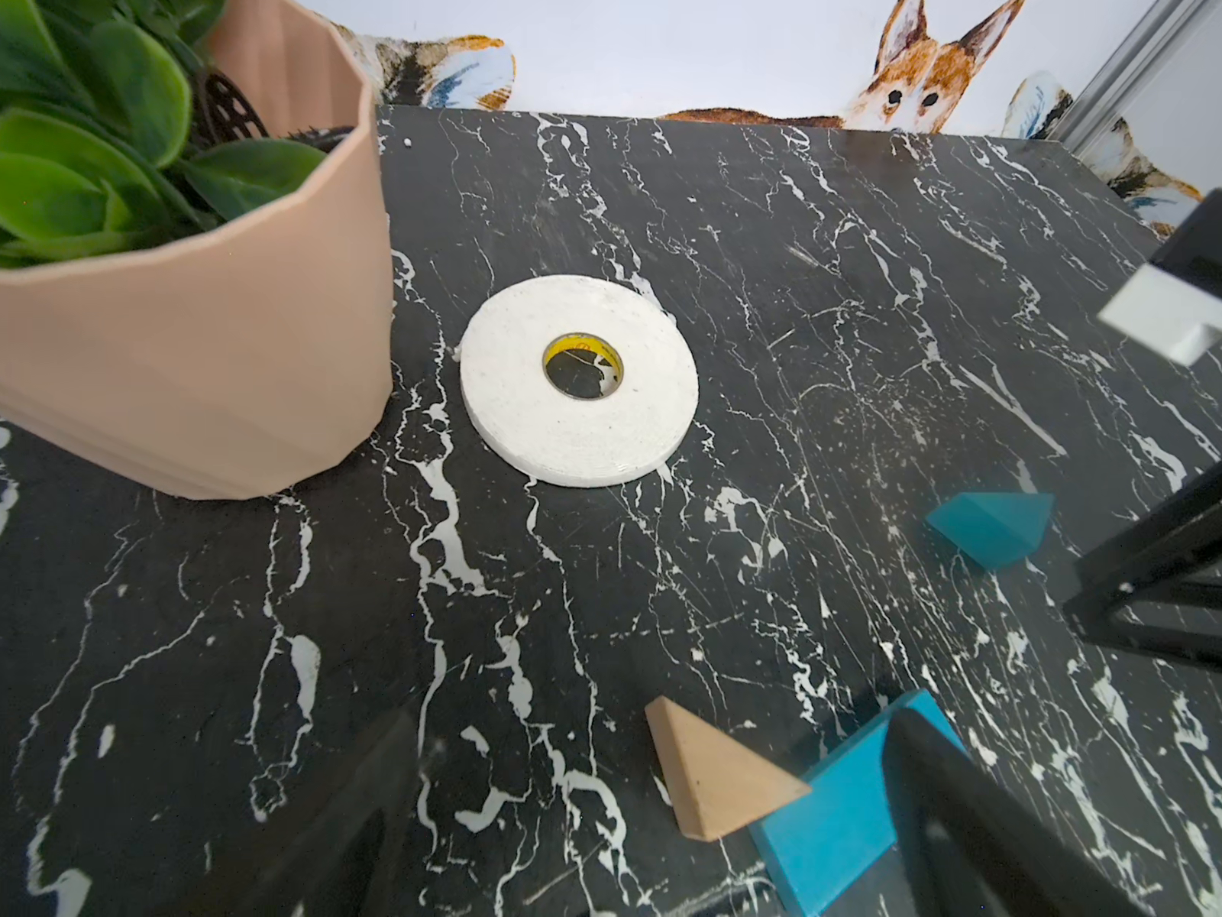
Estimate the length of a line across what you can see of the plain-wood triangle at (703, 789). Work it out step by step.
Actual size ≈ 3.4 cm
Opposite edges: (680, 828), (734, 739)
Apparent size = sqrt((734 - 680)^2 + (828 - 739)^2) = 104 px
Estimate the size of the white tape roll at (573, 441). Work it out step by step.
Actual size ≈ 11.8 cm
Opposite edges: (463, 394), (695, 366)
Apparent size = sqrt((695 - 463)^2 + (394 - 366)^2) = 234 px
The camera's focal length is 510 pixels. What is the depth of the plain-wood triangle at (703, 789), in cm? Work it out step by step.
Distance = focal length * actual size / apparent size = 510 * 3.4 / 104 = 16.7 cm
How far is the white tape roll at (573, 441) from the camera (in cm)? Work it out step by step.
Distance = focal length * actual size / apparent size = 510 * 11.8 / 234 = 25.7 cm
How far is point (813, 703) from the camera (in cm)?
21.3
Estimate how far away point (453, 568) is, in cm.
20.8
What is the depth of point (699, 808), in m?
0.16
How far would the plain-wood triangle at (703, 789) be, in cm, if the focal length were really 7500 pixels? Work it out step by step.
Distance = focal length * actual size / apparent size = 7500 * 3.4 / 104 = 245.2 cm
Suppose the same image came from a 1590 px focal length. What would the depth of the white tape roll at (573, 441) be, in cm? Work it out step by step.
Distance = focal length * actual size / apparent size = 1590 * 11.8 / 234 = 80.2 cm
